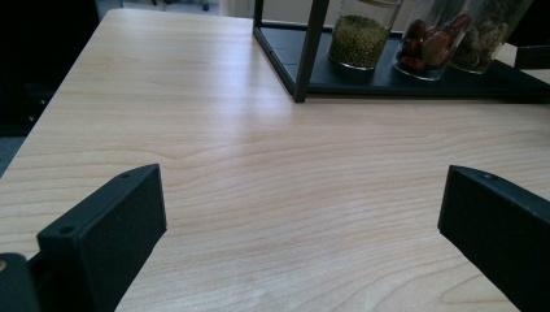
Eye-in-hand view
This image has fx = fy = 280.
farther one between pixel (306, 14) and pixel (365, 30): pixel (306, 14)
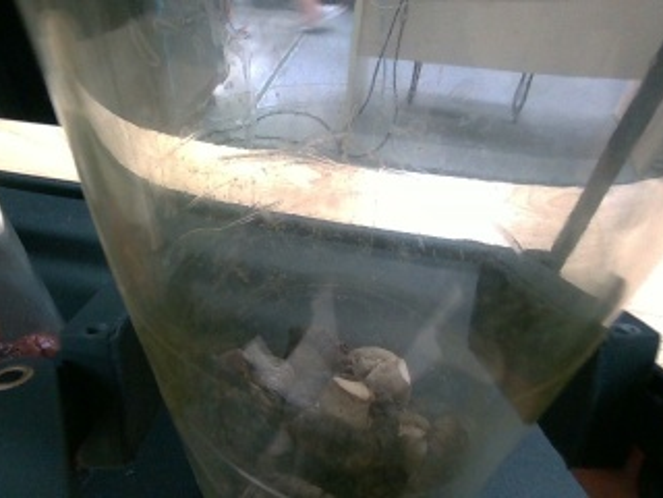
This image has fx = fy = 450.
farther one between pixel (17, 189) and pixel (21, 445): pixel (17, 189)
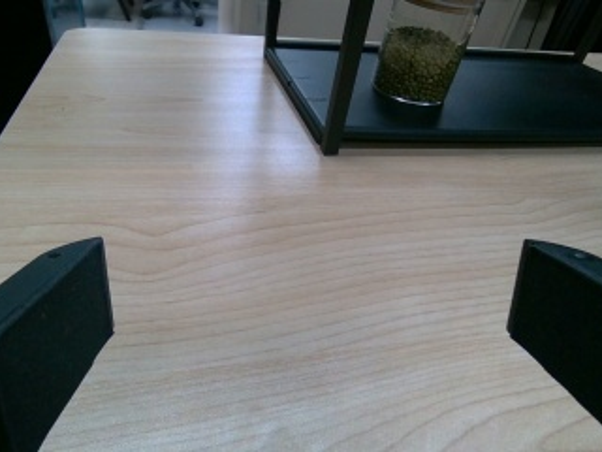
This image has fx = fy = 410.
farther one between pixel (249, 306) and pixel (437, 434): pixel (249, 306)
